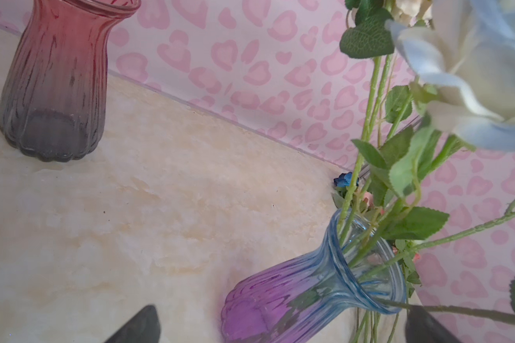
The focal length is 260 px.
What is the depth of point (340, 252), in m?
0.23
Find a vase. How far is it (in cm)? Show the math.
Position in the image: (280, 306)
Edges: (220, 326), (392, 250)
Size in pixels = √((392 − 220)² + (326 − 250)²) = 188 px
True size ≈ 22.8 cm
Distance = focal length × true size ÷ size in pixels = 260 × 22.8 ÷ 188 = 31.5 cm
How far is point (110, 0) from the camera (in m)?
0.28
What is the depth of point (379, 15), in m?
0.15
